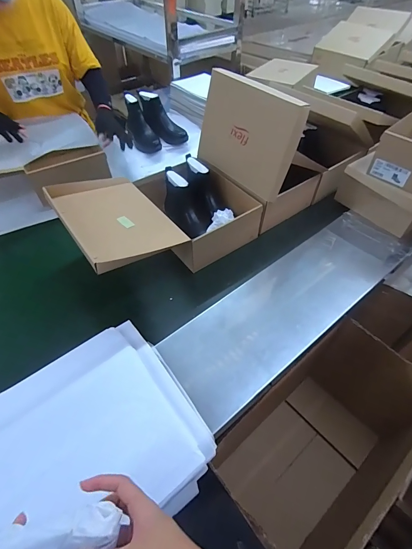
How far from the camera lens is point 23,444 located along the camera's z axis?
0.551 metres

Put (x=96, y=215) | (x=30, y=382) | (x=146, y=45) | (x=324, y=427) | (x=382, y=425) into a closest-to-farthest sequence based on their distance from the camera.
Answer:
(x=30, y=382) → (x=96, y=215) → (x=382, y=425) → (x=324, y=427) → (x=146, y=45)

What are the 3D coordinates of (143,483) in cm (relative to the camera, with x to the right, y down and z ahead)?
(-10.7, 35.8, 51.6)

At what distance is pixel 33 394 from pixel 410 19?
274.6 centimetres

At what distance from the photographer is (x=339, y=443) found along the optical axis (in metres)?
1.231

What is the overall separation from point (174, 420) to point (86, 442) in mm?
164

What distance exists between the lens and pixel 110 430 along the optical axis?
0.572 m

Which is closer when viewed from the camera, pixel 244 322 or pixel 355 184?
pixel 244 322

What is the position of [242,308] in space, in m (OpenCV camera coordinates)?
(0.093, 0.085, 0.763)

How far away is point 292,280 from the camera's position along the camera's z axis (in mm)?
834

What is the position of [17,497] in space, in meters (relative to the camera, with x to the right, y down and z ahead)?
(-0.307, 0.362, 0.489)

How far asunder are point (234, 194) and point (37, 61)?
873 millimetres

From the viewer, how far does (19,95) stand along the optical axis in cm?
110.4

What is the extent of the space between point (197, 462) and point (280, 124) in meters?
0.789

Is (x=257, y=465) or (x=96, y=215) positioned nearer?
(x=96, y=215)

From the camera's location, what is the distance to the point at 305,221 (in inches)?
40.56

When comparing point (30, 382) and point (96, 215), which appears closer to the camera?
point (30, 382)

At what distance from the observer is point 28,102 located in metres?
1.152

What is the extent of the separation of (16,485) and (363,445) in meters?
1.238

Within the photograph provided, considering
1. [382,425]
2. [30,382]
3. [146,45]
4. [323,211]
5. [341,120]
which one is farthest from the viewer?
[146,45]

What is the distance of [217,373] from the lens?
0.660 meters

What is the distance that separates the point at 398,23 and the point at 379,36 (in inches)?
10.36

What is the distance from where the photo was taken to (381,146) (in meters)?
0.863
